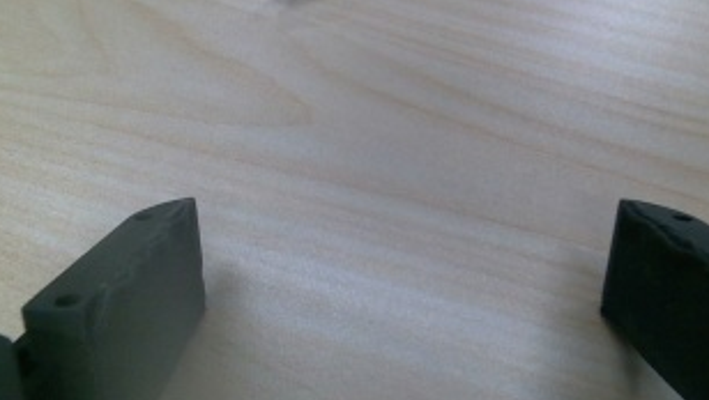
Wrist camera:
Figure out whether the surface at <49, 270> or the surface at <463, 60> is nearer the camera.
surface at <49, 270>
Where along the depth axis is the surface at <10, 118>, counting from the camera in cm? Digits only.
12.6
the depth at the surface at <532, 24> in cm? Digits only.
14.0
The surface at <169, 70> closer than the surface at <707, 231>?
no
